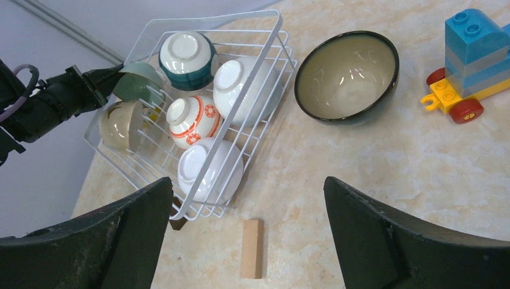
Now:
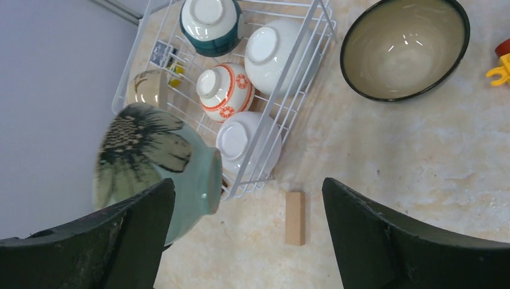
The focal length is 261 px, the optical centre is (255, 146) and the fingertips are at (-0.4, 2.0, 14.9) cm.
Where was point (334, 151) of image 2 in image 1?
[293, 178]
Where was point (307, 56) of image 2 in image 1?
[268, 86]
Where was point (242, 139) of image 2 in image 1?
[201, 161]
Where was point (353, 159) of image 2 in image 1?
[310, 185]
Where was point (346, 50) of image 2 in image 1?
[300, 79]
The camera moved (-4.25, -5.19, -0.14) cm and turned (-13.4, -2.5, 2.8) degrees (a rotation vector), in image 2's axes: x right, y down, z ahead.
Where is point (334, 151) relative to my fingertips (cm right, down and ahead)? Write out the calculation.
In image 1: (293, 178)
Lens distortion: small
Without the rotation = (293, 178) rotated by (13.4, 2.5, -2.8) degrees = (305, 115)
Disparity in y = 115 - 151 = -36 px
Pixels from centre = 115 - 146 = -31 px
Depth = (focal length * move down - pixels from centre * move ahead) / disparity = (261 * (-5.19) - (-31) * (-0.14)) / (-36) = (-1354.59 - 4.34) / (-36) = -1358.93 / (-36) = 37.7 cm
Right of the camera = (x - centre x) * depth / focal length = (334 - 255) * 37.7 / 261 = 11.4 cm
Down from the camera = (y - centre y) * depth / focal length = (151 - 146) * 37.7 / 261 = 0.7 cm
From the fingertips = (right, down, depth) - fingertips = (11.4, 0.7, 37.7) - (-0.4, 2.0, 14.9) = (11.8, -1.3, 22.8) cm
Between the fingers? no
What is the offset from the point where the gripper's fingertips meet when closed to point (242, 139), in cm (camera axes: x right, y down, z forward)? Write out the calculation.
In image 1: (201, 161)
Lens distortion: small
Without the rotation = (201, 161) rotated by (13.4, 2.5, -2.8) degrees = (212, 102)
Disparity in y = 102 - 139 = -37 px
Pixels from centre = 102 - 146 = -44 px
Depth = (focal length * move down - pixels from centre * move ahead) / disparity = (261 * (-5.19) - (-44) * (-0.14)) / (-37) = (-1354.59 - 6.16) / (-37) = -1360.75 / (-37) = 36.8 cm
Right of the camera = (x - centre x) * depth / focal length = (242 - 255) * 36.8 / 261 = -1.8 cm
Down from the camera = (y - centre y) * depth / focal length = (139 - 146) * 36.8 / 261 = -1.0 cm
From the fingertips = (right, down, depth) - fingertips = (-1.8, -1.0, 36.8) - (-0.4, 2.0, 14.9) = (-1.4, -3.0, 21.9) cm
Between the fingers? no
